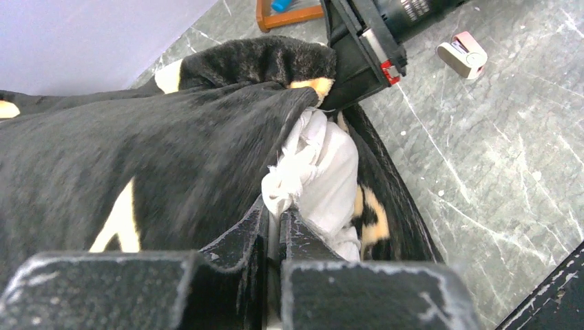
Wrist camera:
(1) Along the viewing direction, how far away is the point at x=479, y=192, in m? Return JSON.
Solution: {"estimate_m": 0.360}
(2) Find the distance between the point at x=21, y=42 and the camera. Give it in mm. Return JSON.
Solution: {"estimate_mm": 466}
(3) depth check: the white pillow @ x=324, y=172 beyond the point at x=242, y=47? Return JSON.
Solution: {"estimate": false}
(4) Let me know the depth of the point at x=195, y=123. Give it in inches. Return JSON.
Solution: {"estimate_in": 7.4}
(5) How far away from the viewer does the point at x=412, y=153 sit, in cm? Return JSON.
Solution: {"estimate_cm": 40.0}
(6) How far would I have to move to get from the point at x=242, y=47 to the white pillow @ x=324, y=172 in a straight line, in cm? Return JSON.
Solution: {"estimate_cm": 13.1}
